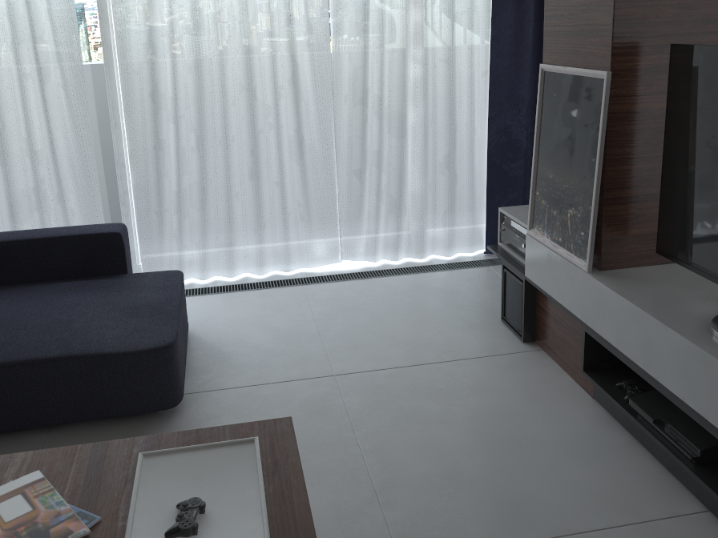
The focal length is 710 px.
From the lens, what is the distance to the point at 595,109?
94.5 inches

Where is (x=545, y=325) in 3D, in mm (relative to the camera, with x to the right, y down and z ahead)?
(786, 235, 3044)

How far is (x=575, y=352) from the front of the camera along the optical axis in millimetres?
2803

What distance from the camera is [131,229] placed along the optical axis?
13.0ft

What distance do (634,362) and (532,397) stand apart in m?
0.52

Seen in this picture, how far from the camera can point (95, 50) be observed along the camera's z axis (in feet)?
11.9

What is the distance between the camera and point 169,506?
5.46 feet

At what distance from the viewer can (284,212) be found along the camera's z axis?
396cm

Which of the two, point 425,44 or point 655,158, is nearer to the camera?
point 655,158

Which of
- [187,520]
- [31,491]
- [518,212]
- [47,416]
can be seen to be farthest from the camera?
[518,212]

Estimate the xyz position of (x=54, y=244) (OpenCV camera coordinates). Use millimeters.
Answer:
(-1378, -111, 3188)

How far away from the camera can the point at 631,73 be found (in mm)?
2319

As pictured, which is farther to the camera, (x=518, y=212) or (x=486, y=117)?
(x=486, y=117)

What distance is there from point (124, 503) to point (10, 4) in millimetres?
2776

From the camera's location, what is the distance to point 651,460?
235cm

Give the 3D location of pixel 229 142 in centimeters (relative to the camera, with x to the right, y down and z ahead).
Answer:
(-70, -68, 377)

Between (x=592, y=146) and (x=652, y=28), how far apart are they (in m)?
0.43

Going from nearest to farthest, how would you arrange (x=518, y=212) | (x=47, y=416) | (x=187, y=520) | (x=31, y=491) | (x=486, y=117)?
(x=187, y=520)
(x=31, y=491)
(x=47, y=416)
(x=518, y=212)
(x=486, y=117)

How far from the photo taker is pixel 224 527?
1.59 meters

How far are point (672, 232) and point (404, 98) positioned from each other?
189 cm

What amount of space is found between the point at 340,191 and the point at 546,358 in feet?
5.08

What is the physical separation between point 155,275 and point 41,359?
818 mm
